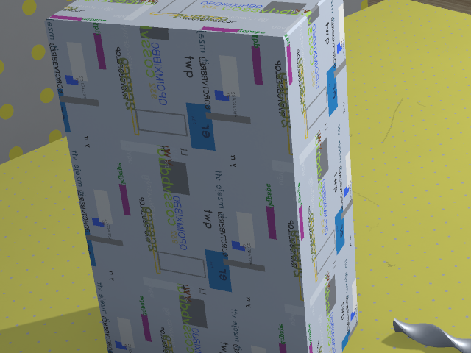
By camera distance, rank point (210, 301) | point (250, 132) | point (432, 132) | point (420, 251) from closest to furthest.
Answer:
1. point (250, 132)
2. point (210, 301)
3. point (420, 251)
4. point (432, 132)

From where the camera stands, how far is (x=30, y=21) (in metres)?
0.676

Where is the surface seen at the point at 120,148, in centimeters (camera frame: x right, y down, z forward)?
(-4.5, -1.1, 40.2)

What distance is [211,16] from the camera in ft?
1.223

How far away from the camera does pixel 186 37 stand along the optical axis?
1.194ft

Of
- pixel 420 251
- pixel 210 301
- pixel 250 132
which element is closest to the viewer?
pixel 250 132

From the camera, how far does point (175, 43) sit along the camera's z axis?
36.7 centimetres

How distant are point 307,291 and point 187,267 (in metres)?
0.050

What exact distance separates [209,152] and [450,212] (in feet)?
0.674

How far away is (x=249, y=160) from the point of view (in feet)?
1.240

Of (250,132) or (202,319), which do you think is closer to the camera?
(250,132)

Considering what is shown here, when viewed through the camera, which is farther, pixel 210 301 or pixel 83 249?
pixel 83 249

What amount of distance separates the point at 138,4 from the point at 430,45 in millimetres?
399

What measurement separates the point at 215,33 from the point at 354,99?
0.333 metres

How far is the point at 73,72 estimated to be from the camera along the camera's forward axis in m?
0.393

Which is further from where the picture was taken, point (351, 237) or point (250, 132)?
point (351, 237)

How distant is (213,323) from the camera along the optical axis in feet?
1.396

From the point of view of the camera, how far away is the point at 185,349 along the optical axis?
44.0 cm

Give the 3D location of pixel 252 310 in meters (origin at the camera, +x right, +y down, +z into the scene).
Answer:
(0.007, 0.053, 0.413)

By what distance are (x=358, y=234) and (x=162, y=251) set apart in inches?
5.93

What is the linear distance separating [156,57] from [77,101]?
43mm

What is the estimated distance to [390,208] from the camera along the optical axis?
55.6 cm

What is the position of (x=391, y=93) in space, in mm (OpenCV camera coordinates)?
(103, -55, 684)
